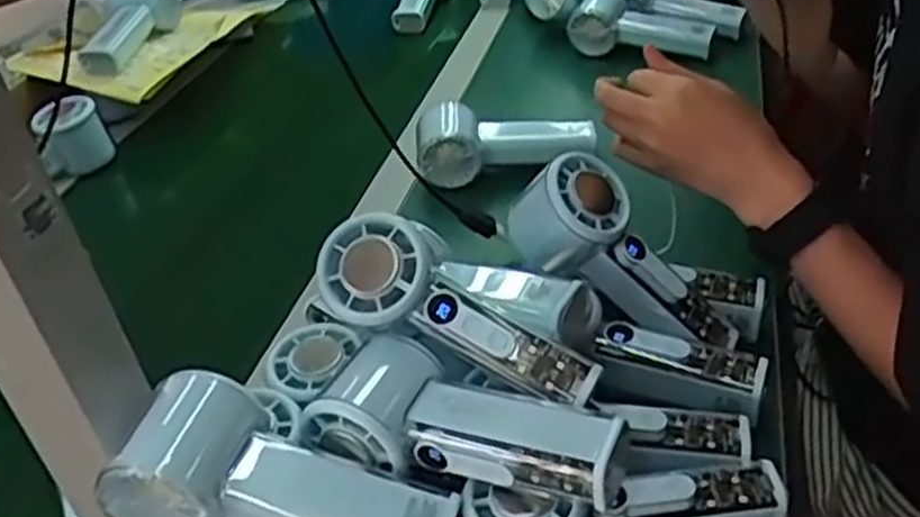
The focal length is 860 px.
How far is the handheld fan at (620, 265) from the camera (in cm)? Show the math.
Edge pixels: (571, 151), (723, 348)
True size ≈ 15.1 cm
Size in pixels = sqrt((723 - 571)^2 + (348 - 151)^2) = 249 px
Distance = focal length * true size / size in pixels = 860 * 15.1 / 249 = 52.2 cm
